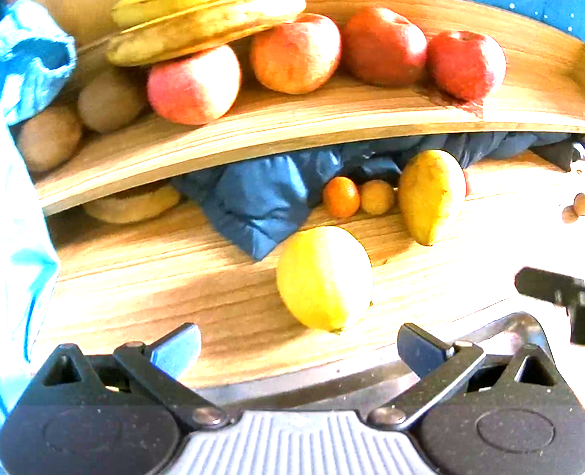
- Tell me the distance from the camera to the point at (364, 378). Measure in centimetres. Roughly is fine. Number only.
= 17
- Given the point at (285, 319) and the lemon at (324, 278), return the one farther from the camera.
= point at (285, 319)
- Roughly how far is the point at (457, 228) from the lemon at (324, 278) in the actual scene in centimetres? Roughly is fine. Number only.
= 14
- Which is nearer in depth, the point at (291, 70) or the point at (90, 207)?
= point at (291, 70)
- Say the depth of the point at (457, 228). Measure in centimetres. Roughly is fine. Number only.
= 23
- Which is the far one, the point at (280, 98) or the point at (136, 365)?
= point at (280, 98)
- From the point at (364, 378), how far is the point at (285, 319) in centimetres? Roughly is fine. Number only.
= 6
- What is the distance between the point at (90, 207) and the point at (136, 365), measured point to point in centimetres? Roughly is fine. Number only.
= 22
